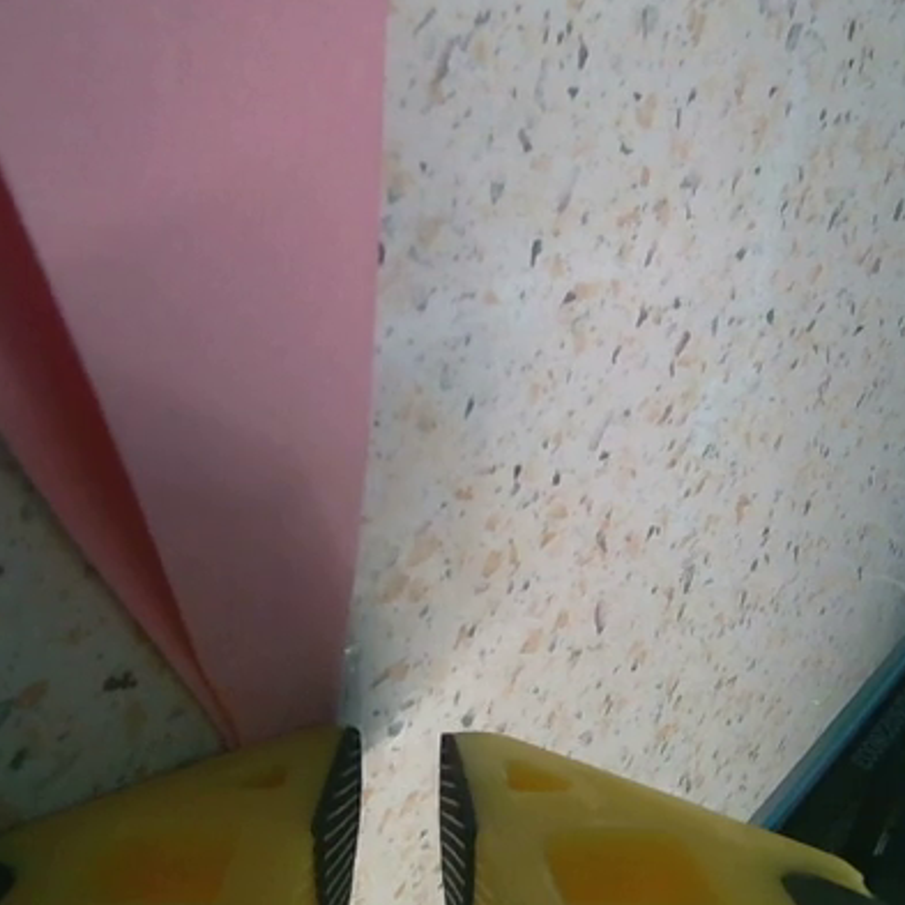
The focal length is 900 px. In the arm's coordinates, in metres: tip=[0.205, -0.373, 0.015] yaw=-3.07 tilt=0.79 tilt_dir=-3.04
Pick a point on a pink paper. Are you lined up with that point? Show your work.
Pink paper: pixel (169, 54)
Spot straight below the gripper: (356, 745)
Error right in the picture ≈ -0.015 m
Error up in the picture ≈ 0.069 m
Picture right, in the arm's axes = (cos(yaw), sin(yaw)) = (cos(-3.07), sin(-3.07)) = (-0.997, -0.072)
Picture up, in the arm's axes = (-sin(yaw), cos(yaw)) = (0.072, -0.997)
Move = error right * picture right + error up * picture up = -0.015 * (-0.997, -0.072) + 0.069 * (0.072, -0.997) = (0.020, -0.068) m
New position = tip + move = (0.205, -0.373) + (0.020, -0.068) = (0.225, -0.441) m
Length of the move = sqrt(0.020^2 + (-0.068)^2) = 0.071 m
Lined up (within 0.02 m)? 0.071 >= 0.02, so no
